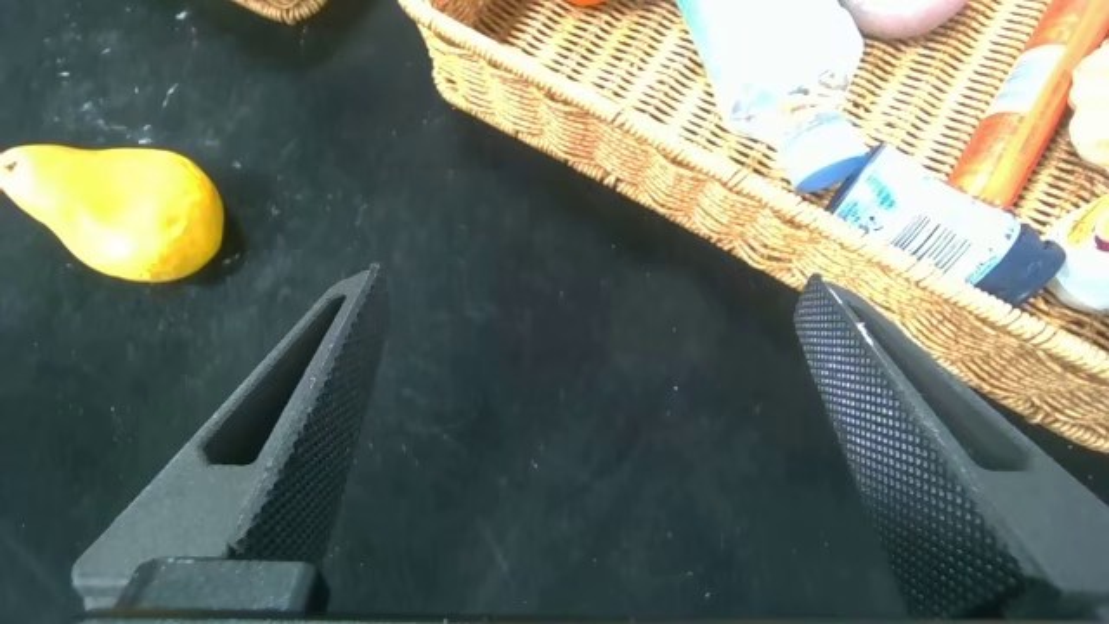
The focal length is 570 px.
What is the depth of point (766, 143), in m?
0.28
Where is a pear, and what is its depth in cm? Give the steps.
Location: (118, 212)
Edge pixels: (109, 277), (114, 150)
Apparent size = √((114 - 109)² + (277 - 150)²) = 127 px
Physical size ≈ 6.3 cm
Depth = focal length × physical size / apparent size = 570 × 6.3 / 127 = 28.3 cm
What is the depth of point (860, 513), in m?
0.25
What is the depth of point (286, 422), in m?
0.09
